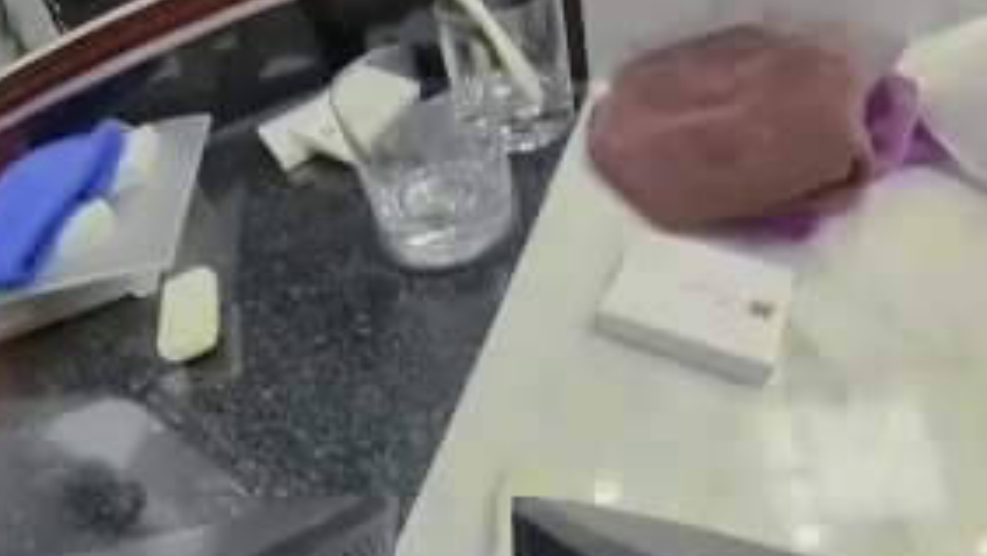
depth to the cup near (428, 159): 23.6 cm.
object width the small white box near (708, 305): 7.1 cm.
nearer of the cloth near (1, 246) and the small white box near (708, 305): The small white box.
